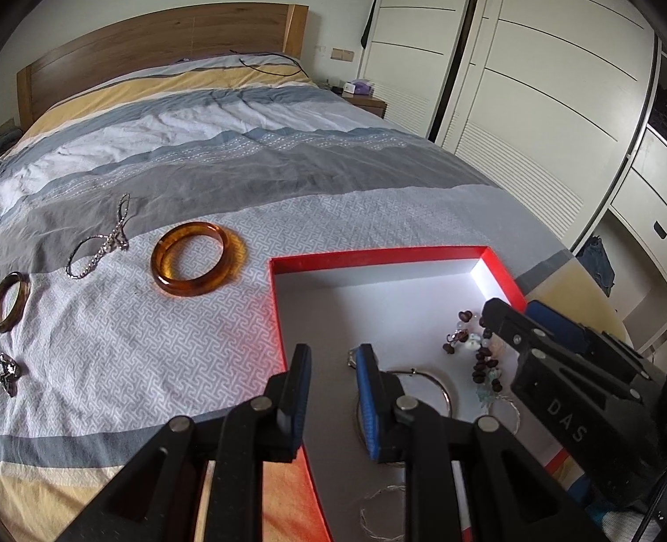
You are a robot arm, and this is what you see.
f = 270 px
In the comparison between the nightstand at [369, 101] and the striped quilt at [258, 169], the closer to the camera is the striped quilt.
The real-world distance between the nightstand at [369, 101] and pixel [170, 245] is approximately one hundred sixty centimetres.
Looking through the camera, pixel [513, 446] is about five centimetres away.
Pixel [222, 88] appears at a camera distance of eighty-three centimetres.
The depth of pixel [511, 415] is sixteen centimetres.
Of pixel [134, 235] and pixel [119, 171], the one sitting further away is pixel [119, 171].
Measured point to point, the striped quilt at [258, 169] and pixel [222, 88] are eighty-six centimetres apart.
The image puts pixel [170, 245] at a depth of twenty-one centimetres.
